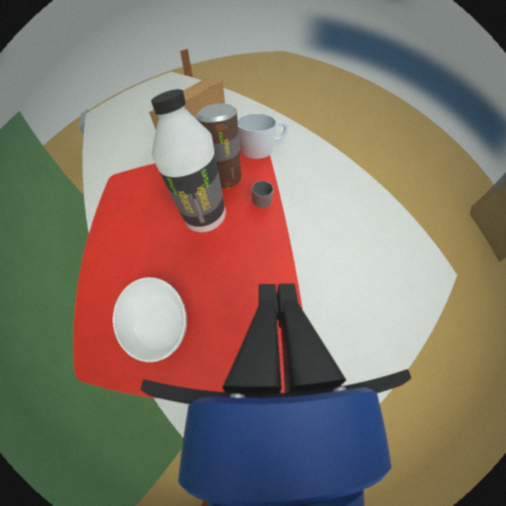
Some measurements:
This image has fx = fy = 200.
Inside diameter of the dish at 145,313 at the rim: 9.9 centimeters
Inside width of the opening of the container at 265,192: 3.0 centimeters
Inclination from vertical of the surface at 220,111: 89 deg
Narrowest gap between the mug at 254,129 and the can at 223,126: 4.2 centimeters
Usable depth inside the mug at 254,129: 5.8 centimeters
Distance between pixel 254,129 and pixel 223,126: 17.9 centimeters
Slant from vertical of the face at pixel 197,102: 0 deg
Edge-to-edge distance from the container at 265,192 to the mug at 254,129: 8.8 centimeters
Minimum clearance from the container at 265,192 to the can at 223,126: 3.6 centimeters
